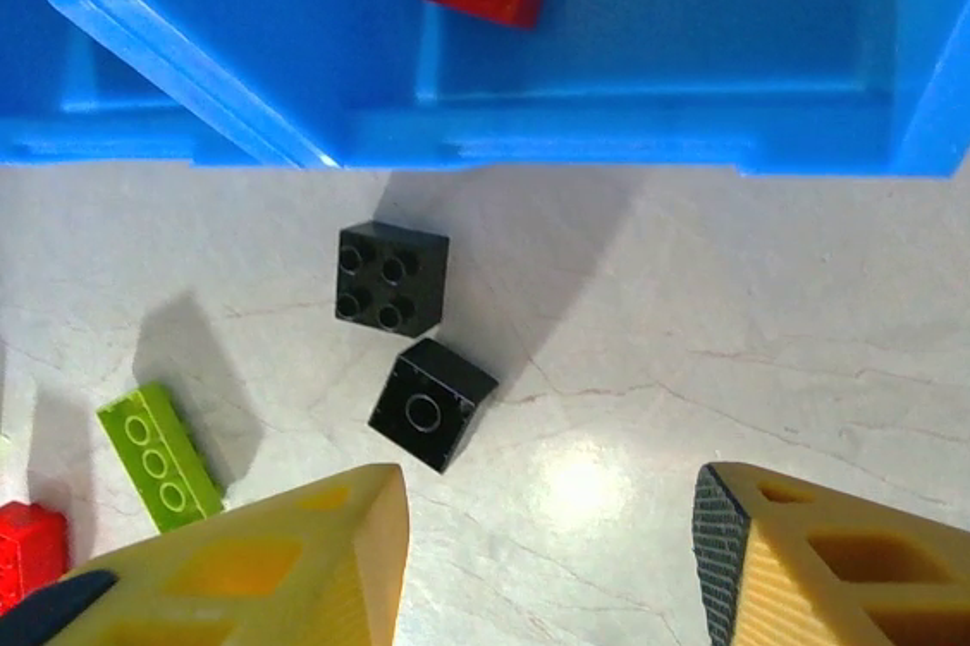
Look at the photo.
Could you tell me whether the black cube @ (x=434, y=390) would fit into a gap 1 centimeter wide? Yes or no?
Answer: No.
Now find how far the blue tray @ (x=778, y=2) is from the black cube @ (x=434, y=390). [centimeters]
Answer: About 15.7 centimeters.
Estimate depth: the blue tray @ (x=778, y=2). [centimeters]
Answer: About 18.4 centimeters.
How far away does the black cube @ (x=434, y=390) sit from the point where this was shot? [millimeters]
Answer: About 222 millimeters.
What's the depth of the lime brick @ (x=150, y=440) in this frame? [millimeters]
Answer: About 285 millimeters.
